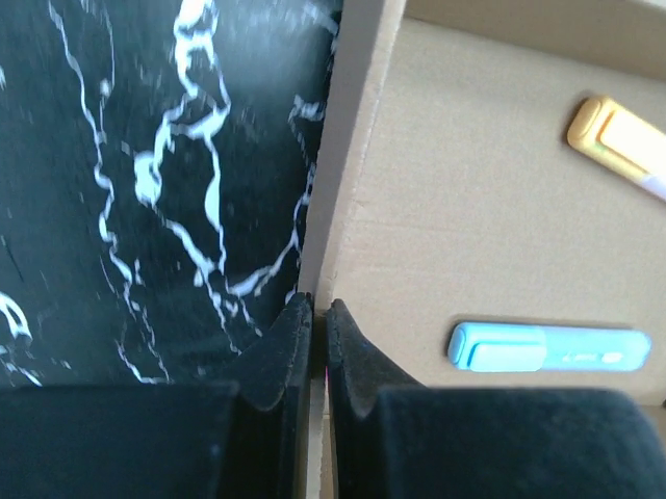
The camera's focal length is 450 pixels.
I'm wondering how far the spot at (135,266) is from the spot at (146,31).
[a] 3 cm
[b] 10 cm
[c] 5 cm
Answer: [b] 10 cm
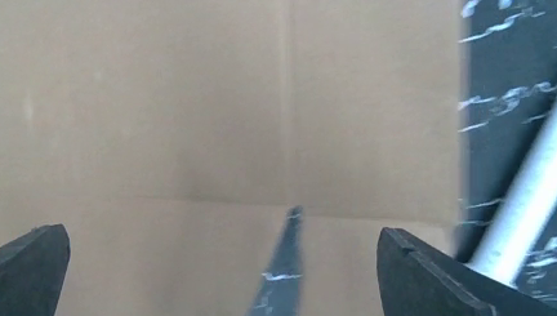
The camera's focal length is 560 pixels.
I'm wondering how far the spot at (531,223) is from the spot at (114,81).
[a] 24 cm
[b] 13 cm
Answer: [a] 24 cm
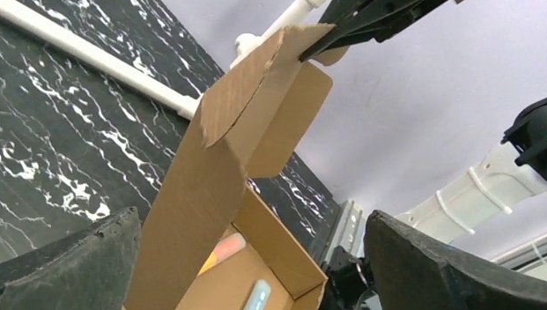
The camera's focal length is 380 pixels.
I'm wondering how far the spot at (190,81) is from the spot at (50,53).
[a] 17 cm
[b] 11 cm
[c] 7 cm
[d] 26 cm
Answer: [d] 26 cm
